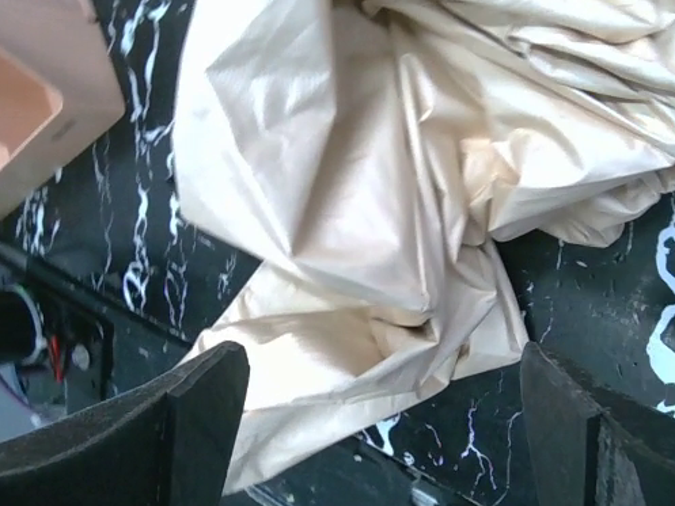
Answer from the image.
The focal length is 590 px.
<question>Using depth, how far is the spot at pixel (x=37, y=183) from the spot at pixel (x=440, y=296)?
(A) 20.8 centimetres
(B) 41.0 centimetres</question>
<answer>B</answer>
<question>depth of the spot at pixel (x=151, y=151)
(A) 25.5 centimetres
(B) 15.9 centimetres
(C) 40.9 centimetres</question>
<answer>C</answer>
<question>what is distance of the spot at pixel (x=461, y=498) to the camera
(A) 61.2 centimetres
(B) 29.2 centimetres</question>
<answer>B</answer>
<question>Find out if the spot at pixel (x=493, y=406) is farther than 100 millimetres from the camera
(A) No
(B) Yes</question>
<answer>B</answer>
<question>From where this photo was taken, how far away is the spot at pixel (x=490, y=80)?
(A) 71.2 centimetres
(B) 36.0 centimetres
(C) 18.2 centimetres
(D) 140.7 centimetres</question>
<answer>C</answer>
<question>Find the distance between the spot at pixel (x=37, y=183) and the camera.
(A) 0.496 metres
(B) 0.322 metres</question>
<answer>A</answer>
